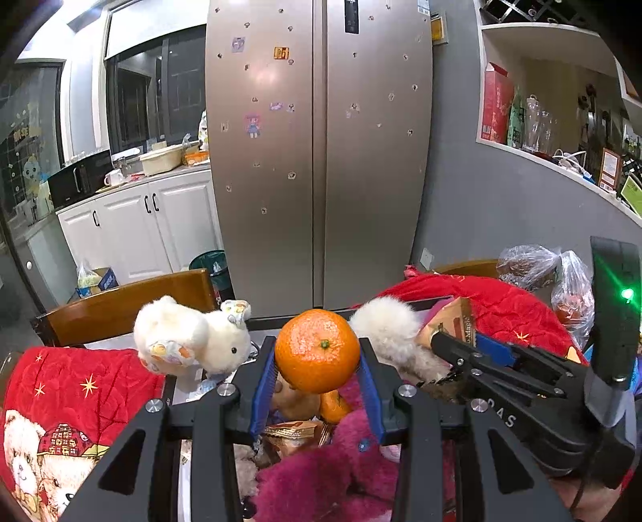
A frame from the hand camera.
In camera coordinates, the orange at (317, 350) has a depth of 9.4 centimeters.
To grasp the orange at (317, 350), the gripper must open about 3.5 centimeters.
